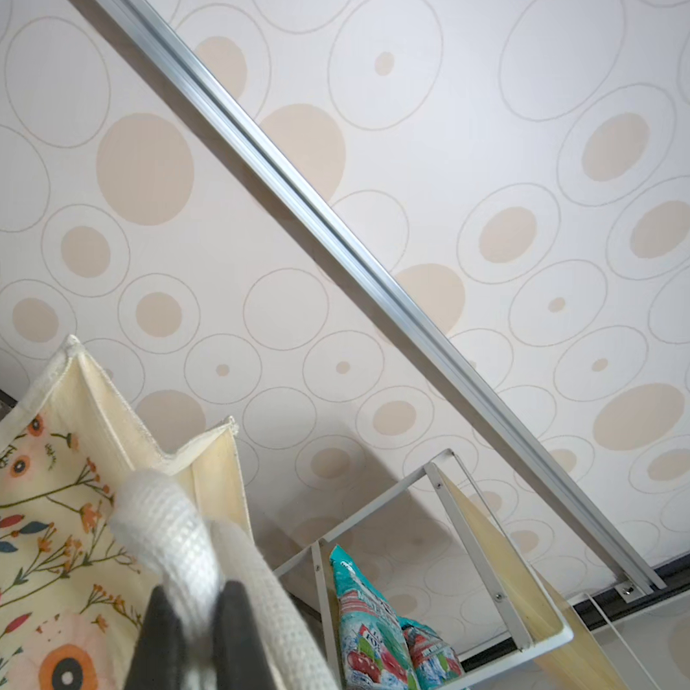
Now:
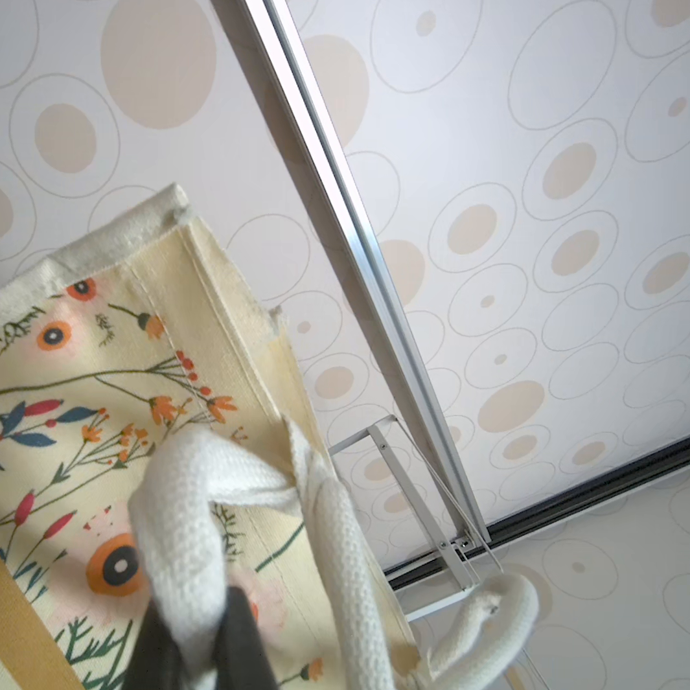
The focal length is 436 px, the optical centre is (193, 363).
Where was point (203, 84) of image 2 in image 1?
[186, 178]
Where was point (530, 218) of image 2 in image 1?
[580, 207]
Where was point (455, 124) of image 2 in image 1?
[449, 141]
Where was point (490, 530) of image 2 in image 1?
[661, 572]
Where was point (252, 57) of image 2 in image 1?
[223, 145]
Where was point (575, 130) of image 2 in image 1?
[604, 105]
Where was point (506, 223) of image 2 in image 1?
[549, 219]
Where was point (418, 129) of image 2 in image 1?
[408, 157]
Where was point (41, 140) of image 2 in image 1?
[67, 257]
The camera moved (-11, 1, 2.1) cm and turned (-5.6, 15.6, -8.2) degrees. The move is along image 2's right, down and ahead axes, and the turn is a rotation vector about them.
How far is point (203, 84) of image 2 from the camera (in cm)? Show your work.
In image 1: (186, 178)
Lens distortion: small, but non-square pixels can throw off triangulation
Depth by eye ~ 41.4 cm
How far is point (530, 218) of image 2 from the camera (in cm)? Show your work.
In image 1: (580, 207)
Lens distortion: small, but non-square pixels can throw off triangulation
Depth by eye ~ 52.5 cm
